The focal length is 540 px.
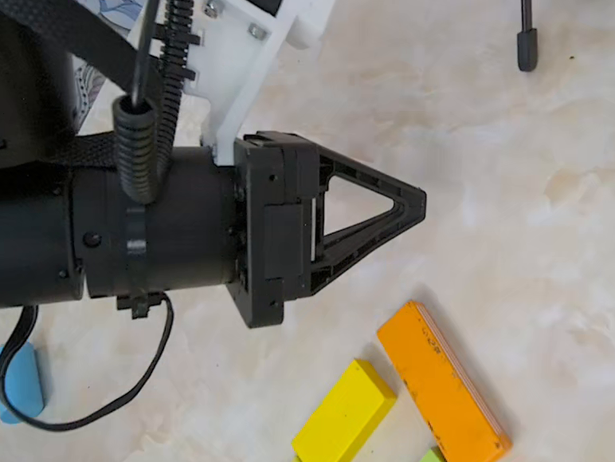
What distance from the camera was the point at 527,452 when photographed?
0.247 meters

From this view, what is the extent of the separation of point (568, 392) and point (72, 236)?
0.724 feet

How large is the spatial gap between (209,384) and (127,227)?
0.686 feet

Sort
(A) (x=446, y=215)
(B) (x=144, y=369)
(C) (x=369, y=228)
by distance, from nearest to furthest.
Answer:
(C) (x=369, y=228)
(A) (x=446, y=215)
(B) (x=144, y=369)

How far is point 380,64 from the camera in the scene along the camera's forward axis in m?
0.375

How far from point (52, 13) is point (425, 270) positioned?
22.2 centimetres

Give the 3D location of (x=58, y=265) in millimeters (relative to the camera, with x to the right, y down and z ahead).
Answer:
(-81, 11, 201)

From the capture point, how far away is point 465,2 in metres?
0.345

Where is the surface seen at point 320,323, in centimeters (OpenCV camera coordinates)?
(1.1, 5.4, 34.5)

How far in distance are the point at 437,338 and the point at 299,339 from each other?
103mm

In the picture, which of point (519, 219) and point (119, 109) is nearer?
point (119, 109)

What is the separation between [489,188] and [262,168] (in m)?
0.152

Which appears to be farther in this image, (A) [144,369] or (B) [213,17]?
(A) [144,369]

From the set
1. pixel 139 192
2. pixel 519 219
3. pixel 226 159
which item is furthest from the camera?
pixel 519 219

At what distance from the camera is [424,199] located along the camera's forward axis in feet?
0.850

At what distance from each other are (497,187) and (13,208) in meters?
0.227

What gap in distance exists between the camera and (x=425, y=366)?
0.910ft

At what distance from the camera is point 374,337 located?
318 millimetres

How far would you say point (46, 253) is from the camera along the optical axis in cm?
19.8

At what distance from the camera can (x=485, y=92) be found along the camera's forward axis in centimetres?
31.7

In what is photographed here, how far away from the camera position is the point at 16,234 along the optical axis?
0.638ft

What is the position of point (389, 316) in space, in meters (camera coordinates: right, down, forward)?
(0.051, 0.047, 0.316)
